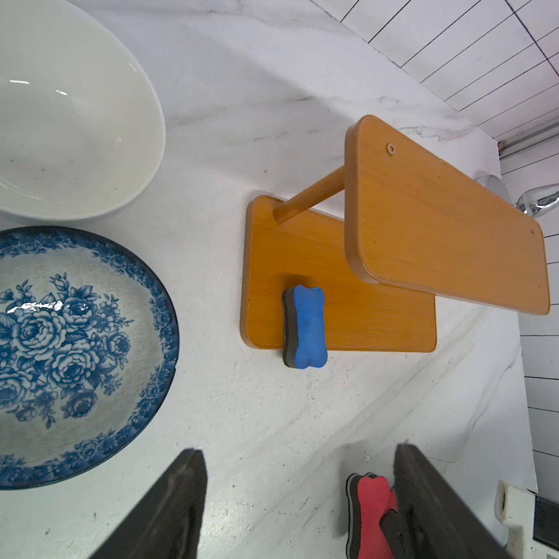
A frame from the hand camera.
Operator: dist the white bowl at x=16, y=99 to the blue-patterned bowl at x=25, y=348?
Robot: 15.0 cm
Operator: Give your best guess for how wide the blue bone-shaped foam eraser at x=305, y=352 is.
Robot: 3.6 cm
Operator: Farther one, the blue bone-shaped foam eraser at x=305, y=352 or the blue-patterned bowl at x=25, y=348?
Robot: the blue bone-shaped foam eraser
